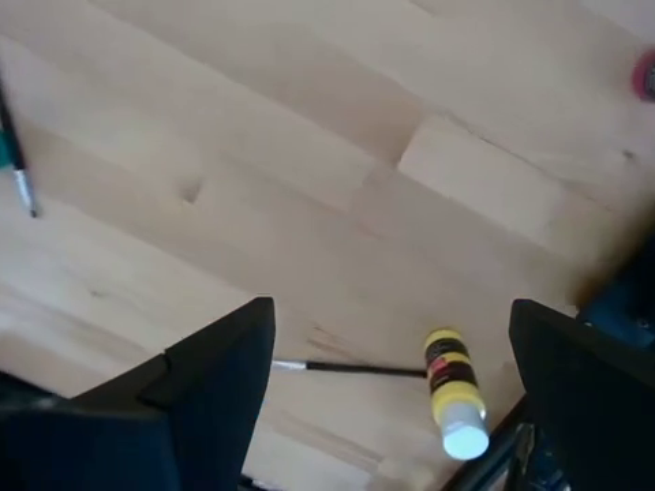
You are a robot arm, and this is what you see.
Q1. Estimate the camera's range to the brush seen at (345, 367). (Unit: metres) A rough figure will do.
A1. Approximately 0.37 metres

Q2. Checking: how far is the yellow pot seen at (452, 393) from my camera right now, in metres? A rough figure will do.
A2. Approximately 0.29 metres

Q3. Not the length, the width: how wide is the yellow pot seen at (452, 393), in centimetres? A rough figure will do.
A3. Approximately 3 centimetres

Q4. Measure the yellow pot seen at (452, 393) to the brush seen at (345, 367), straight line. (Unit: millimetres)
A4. Approximately 107 millimetres

